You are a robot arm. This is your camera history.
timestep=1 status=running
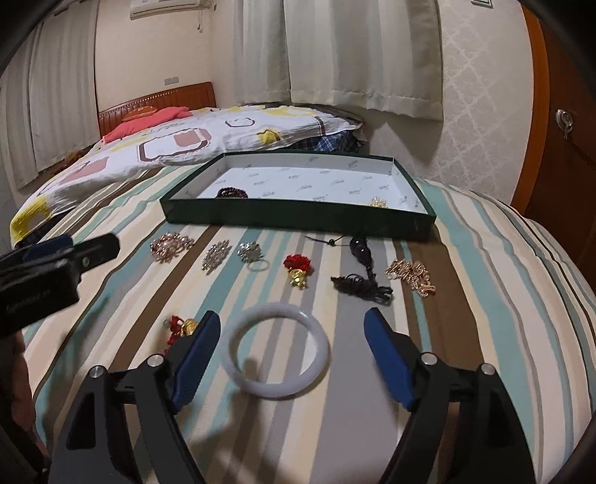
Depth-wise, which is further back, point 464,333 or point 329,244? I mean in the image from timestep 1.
Point 329,244.
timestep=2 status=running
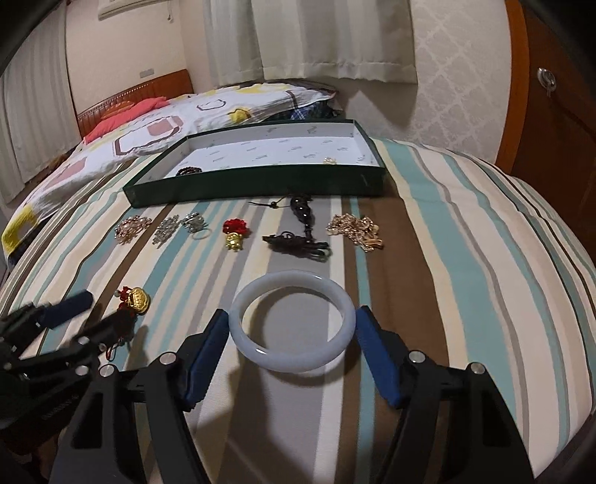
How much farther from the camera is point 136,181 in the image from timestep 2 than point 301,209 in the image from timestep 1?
3.5 cm.
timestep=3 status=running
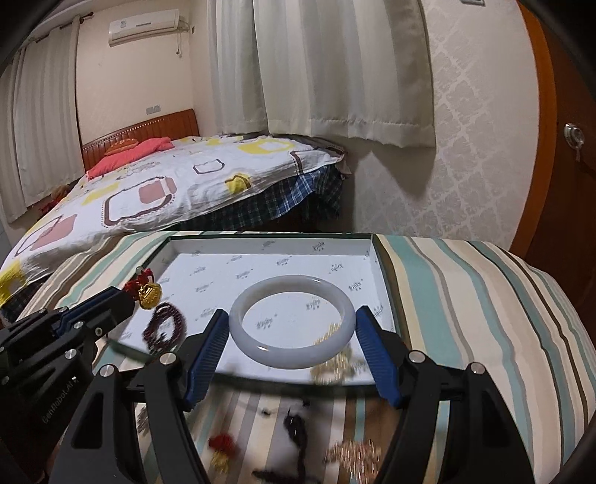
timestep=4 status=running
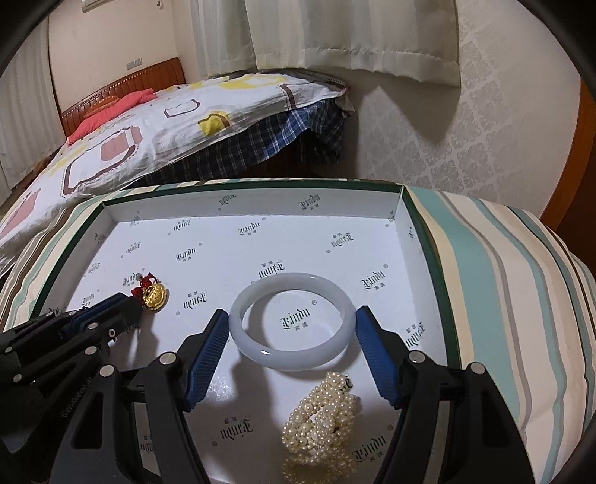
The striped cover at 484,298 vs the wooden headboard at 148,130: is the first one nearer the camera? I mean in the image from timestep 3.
Yes.
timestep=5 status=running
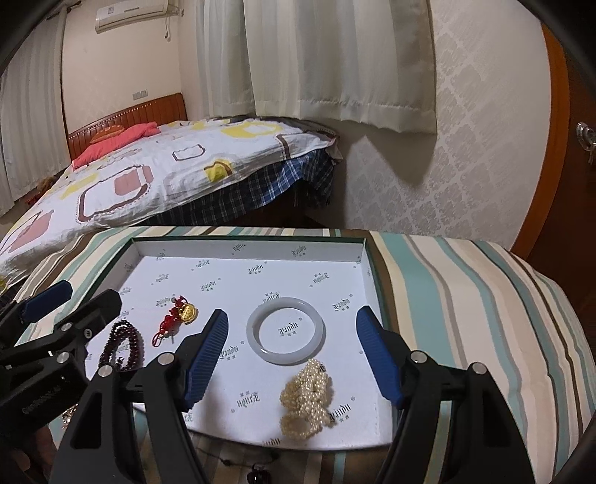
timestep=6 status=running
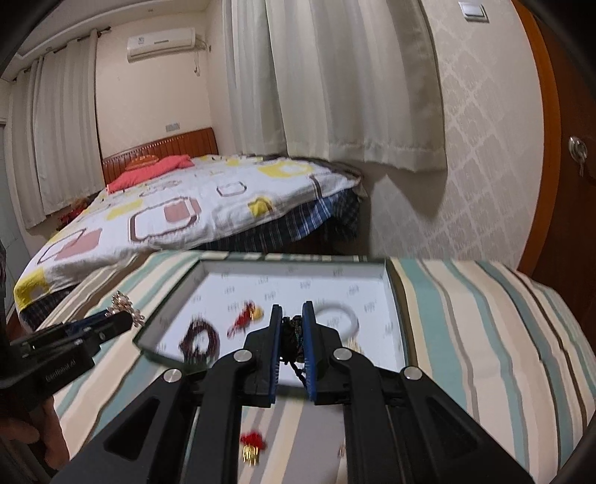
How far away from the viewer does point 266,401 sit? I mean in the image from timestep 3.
~16.6 cm.
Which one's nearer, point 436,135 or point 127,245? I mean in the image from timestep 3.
Point 127,245.
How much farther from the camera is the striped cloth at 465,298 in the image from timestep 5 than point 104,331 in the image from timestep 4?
10.9 cm.
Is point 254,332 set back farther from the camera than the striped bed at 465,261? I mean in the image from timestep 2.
No.
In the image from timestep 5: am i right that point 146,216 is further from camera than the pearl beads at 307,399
Yes.
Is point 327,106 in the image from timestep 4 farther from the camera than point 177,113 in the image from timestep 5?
No.
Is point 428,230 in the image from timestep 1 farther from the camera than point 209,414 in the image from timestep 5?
Yes.
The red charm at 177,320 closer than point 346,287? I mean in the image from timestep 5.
Yes.
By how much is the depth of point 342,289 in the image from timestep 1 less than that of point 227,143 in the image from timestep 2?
20.7 cm.
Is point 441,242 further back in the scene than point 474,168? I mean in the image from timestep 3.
No.
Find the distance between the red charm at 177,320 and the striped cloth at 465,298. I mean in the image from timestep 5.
~32.0 cm.
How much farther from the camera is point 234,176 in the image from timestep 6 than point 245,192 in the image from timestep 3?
25.5 cm.
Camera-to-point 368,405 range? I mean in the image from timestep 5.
~14.1 cm.
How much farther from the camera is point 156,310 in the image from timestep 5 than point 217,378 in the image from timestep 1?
9.7 cm.
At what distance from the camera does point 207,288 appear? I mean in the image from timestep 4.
~15.4 cm.
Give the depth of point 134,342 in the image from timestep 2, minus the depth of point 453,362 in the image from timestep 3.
-4.3 cm.
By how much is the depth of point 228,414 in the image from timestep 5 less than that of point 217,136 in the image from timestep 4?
35.2 cm.
